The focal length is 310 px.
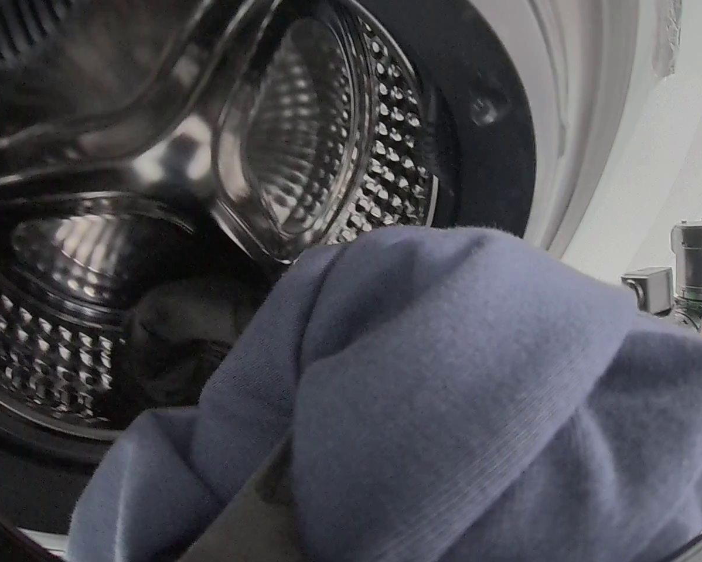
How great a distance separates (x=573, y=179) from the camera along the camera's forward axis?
6.00 inches

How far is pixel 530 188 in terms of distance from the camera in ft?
0.356

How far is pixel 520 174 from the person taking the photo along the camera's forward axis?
4.15 inches

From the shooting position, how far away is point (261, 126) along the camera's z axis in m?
0.321

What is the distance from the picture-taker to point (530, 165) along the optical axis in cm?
9.7

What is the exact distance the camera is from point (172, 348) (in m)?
0.230
